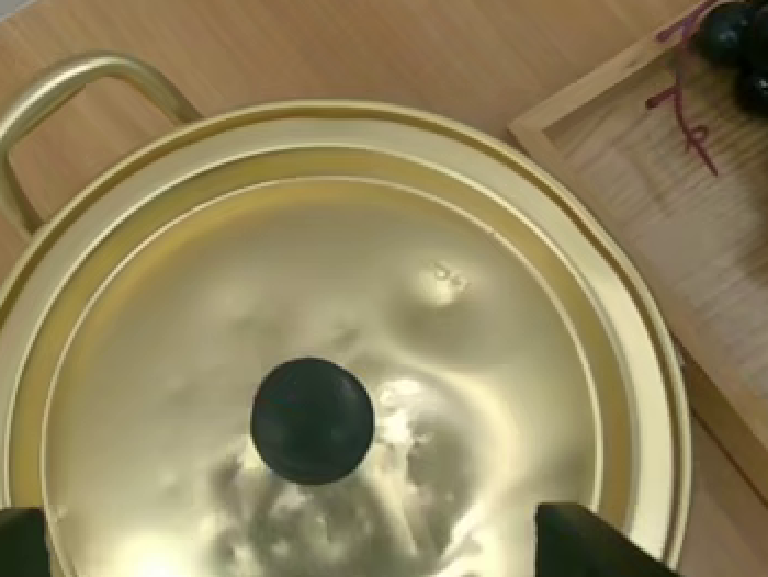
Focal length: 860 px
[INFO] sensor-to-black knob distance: 17.1 centimetres
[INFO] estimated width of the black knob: 2.6 centimetres
